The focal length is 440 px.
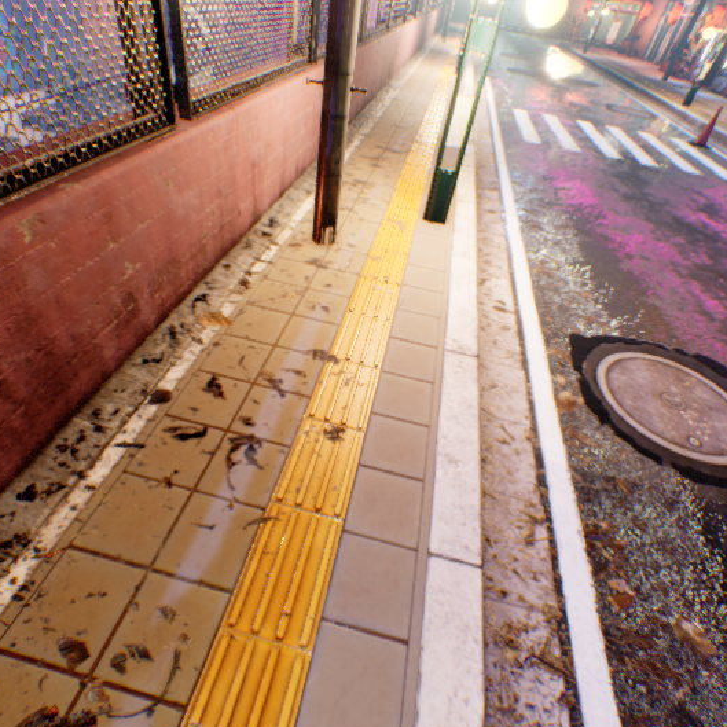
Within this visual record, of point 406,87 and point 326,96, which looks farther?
point 406,87

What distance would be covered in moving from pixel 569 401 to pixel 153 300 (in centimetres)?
274

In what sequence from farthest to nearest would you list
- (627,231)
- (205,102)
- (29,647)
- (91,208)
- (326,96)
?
(627,231)
(326,96)
(205,102)
(91,208)
(29,647)

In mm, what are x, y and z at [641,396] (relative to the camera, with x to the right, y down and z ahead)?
(1976, 225, 3186)

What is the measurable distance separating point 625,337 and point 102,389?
12.6 ft

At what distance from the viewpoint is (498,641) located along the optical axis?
6.17ft

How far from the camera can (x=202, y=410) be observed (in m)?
2.28

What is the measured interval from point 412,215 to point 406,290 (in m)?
1.46

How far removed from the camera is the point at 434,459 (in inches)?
89.0

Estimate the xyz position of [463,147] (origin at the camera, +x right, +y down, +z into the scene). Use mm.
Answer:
(908, -1964, 3897)

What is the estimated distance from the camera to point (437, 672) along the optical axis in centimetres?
160

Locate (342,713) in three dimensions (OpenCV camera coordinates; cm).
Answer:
(-7, 112, 148)

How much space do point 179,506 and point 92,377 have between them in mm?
808

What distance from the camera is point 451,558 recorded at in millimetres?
1901

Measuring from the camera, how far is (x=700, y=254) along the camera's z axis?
17.3ft

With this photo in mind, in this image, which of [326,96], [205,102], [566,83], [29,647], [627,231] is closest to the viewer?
[29,647]

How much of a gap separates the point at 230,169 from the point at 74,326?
1670 millimetres

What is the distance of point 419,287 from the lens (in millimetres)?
3454

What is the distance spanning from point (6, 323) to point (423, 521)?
1.84 meters

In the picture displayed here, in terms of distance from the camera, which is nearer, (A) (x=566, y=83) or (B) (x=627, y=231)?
(B) (x=627, y=231)

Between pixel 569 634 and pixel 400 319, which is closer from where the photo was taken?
pixel 569 634

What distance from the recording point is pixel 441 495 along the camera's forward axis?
2.11m

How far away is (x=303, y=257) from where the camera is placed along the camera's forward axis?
140 inches
